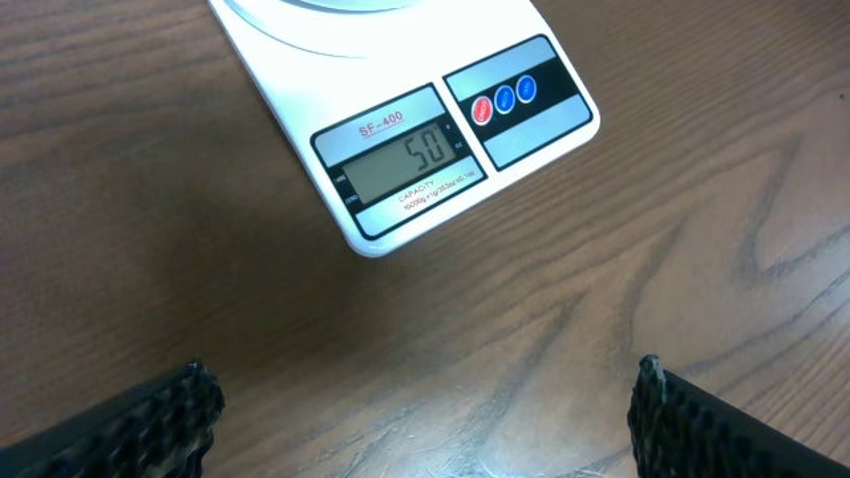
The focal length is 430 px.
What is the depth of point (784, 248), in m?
0.244
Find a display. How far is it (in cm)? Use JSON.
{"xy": [420, 152], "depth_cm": 20.4}
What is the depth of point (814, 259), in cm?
24.6
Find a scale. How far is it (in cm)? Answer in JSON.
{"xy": [429, 100], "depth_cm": 21.0}
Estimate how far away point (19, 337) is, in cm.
17.1
